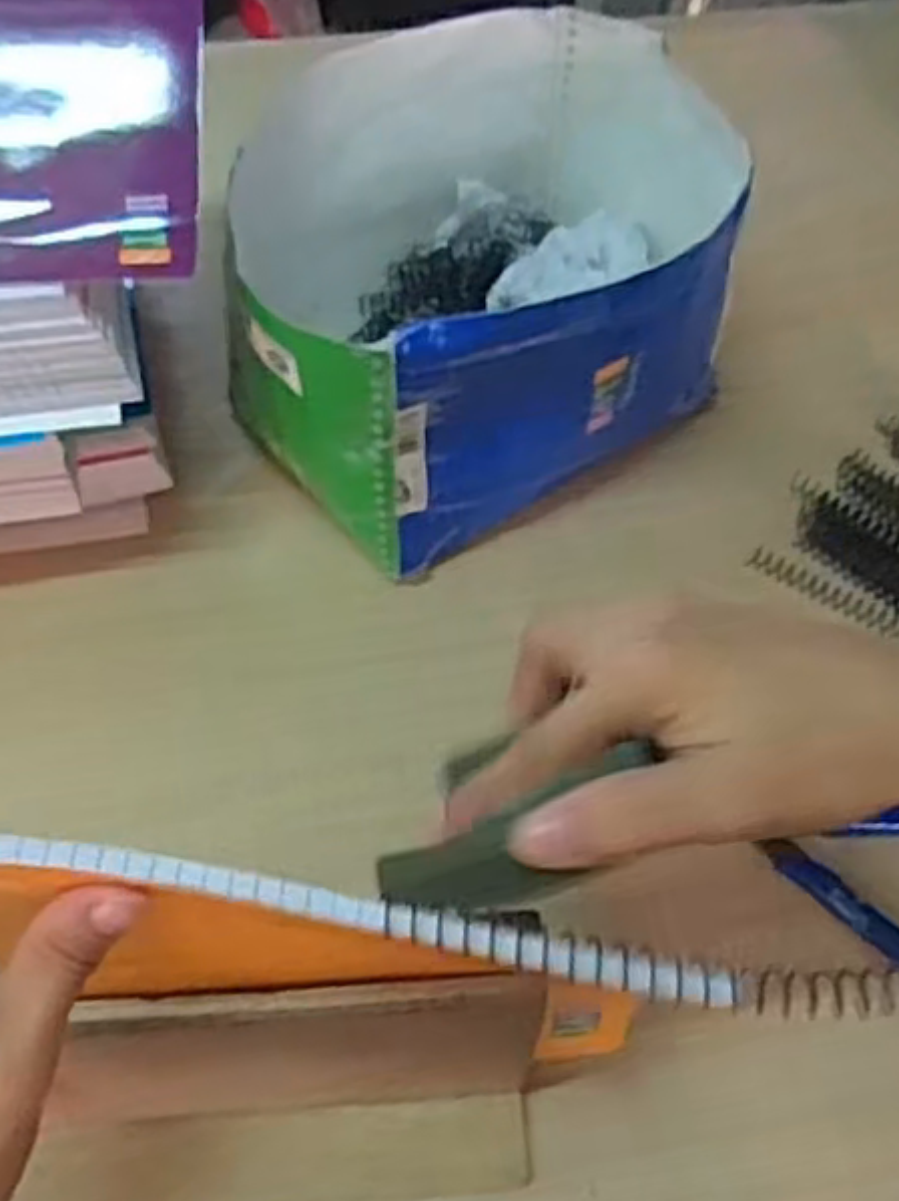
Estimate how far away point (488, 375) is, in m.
0.529
